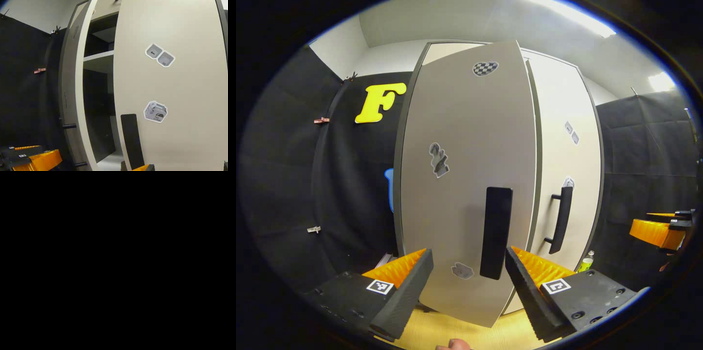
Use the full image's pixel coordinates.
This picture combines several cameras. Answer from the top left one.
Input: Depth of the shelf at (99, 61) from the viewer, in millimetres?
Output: Depth: 500 mm.
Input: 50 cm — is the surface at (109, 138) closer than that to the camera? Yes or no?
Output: No.
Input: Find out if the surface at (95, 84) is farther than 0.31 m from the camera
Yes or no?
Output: Yes.
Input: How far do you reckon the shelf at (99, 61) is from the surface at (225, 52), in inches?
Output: They're about 15.1 in apart.
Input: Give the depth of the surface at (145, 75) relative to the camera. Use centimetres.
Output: Around 32.2 cm.
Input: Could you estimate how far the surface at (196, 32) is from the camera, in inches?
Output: Maybe 11.4 in.
